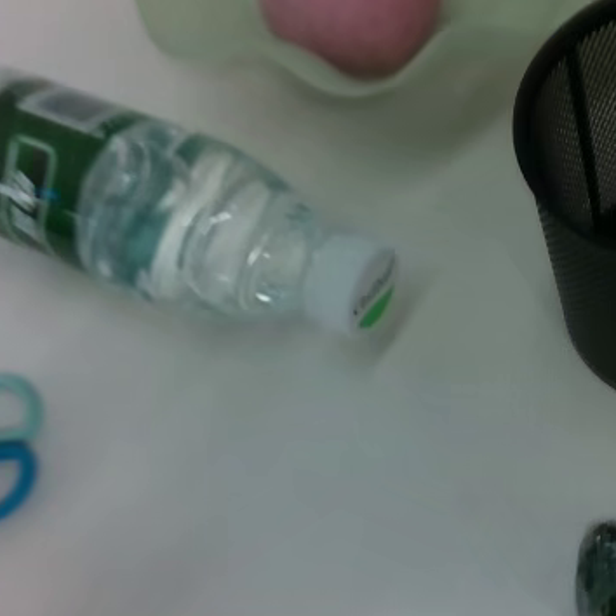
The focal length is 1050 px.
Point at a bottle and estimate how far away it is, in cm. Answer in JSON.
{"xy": [150, 206], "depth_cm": 33.8}
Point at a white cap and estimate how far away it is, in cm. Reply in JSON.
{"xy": [352, 277], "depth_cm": 32.5}
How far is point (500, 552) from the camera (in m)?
0.322
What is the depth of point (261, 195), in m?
0.340
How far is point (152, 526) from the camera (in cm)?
34.9
